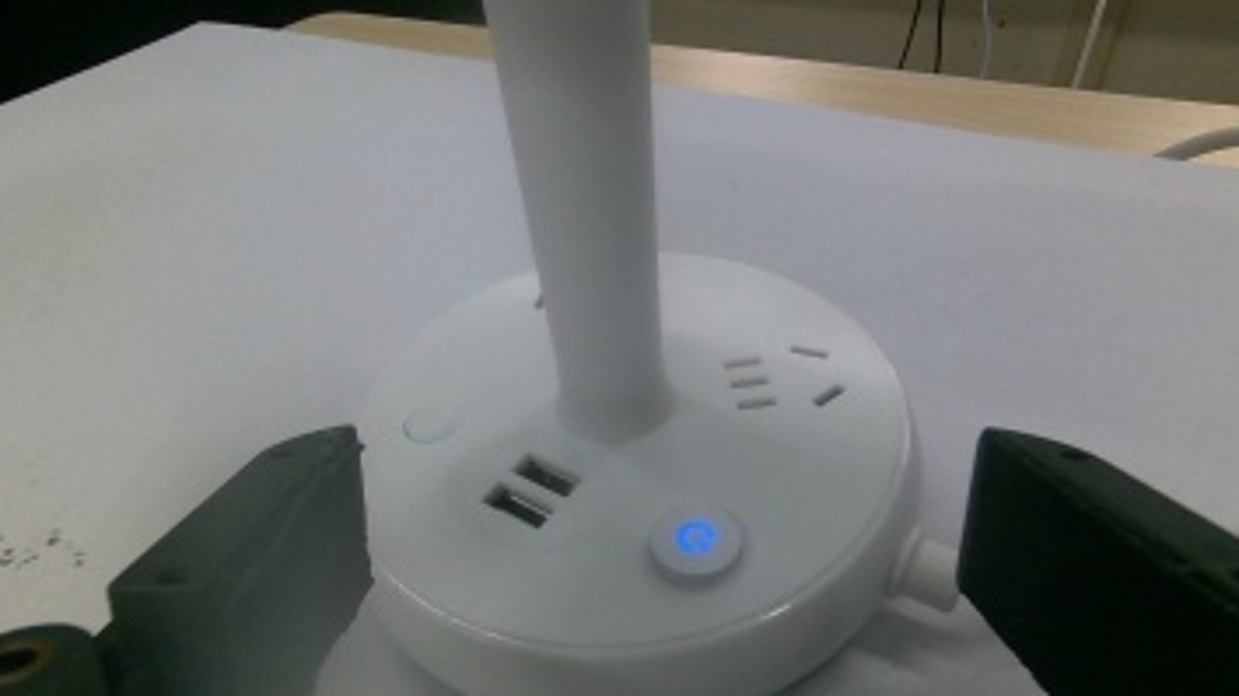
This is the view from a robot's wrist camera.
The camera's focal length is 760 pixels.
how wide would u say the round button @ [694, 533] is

It measures about 1.4 centimeters.

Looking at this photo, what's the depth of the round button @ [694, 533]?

That's 12.6 centimeters.

